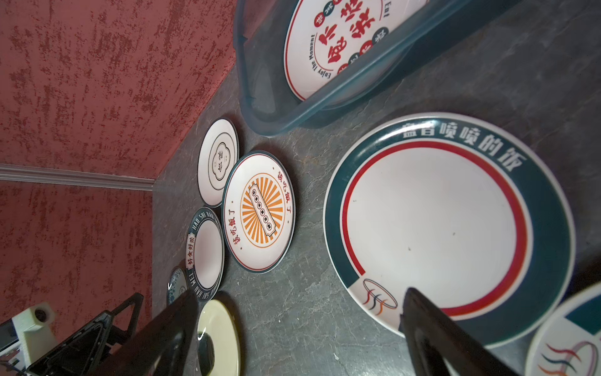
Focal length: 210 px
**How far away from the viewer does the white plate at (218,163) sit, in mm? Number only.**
470

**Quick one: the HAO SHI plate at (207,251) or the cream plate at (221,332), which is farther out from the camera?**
HAO SHI plate

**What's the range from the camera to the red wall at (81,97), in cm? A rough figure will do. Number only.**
49

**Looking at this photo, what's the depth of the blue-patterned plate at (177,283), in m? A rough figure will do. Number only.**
0.56

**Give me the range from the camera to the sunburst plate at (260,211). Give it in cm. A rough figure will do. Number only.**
35

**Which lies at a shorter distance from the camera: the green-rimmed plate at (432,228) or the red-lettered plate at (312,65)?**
green-rimmed plate

